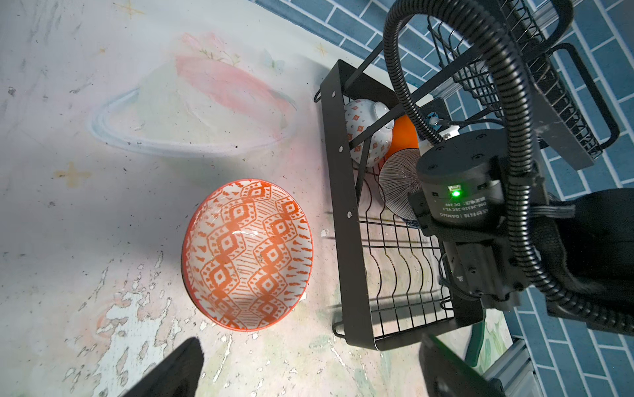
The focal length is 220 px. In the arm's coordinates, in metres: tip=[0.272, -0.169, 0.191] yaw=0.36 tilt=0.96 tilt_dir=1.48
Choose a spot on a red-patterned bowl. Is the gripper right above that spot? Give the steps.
Red-patterned bowl: pixel (246, 253)
Going straight down, the gripper lands at: (238, 329)
Error right in the image ≈ 0.014 m
Error up in the image ≈ 0.062 m
Image right, in the arm's axes = (cos(yaw), sin(yaw)) = (cos(0.36), sin(0.36)) = (0.936, 0.352)
Image up, in the arm's axes = (-sin(yaw), cos(yaw)) = (-0.352, 0.936)
Move = error right × image right + error up × image up = 0.014 × (0.936, 0.352) + 0.062 × (-0.352, 0.936) = (-0.009, 0.063) m
Goal = tip + move = (0.272, -0.169) + (-0.009, 0.063) = (0.263, -0.106) m
Length of the move = √((-0.009)² + 0.063²) = 0.064 m
Lined up (within 0.02 m)? 0.064 ≥ 0.02, so no
